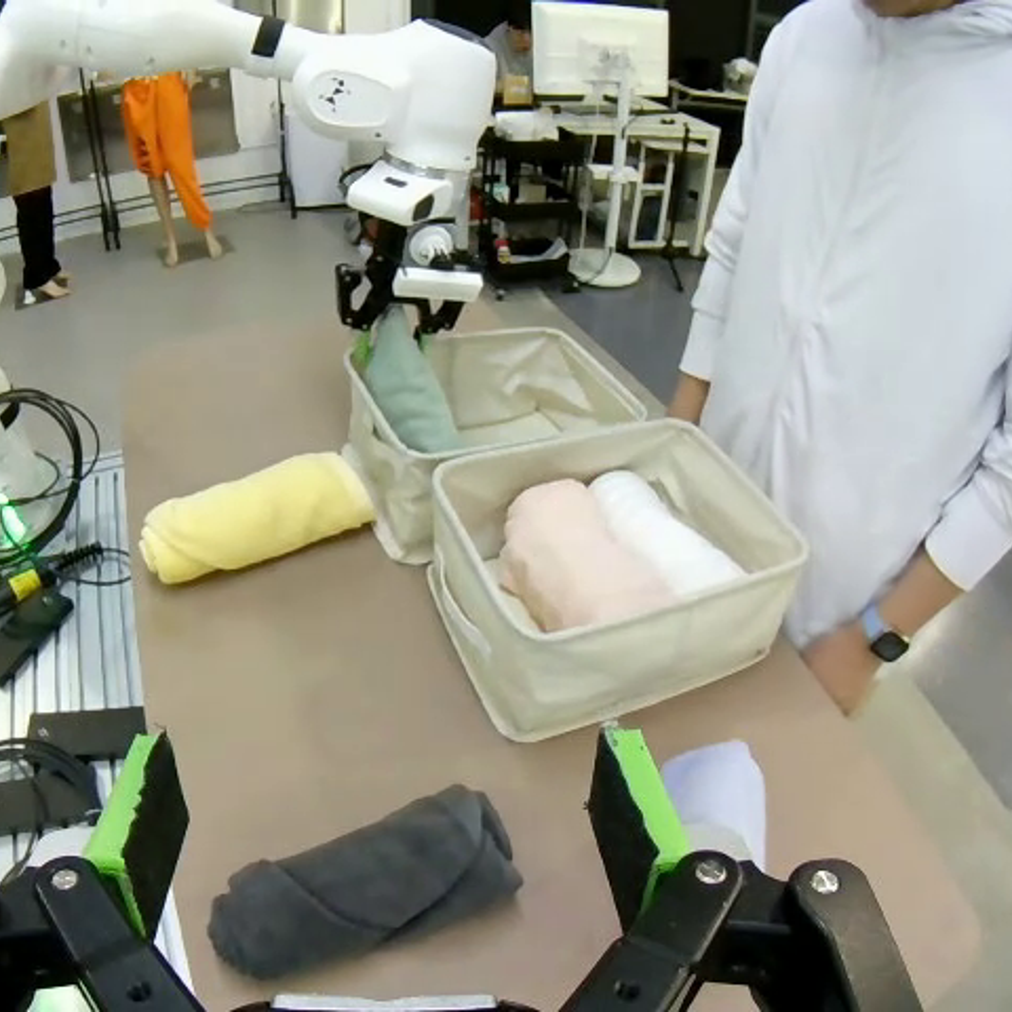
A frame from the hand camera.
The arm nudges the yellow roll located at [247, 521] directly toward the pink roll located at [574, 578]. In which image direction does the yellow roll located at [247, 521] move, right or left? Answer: right
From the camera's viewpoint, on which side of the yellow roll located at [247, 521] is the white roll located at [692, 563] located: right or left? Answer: right
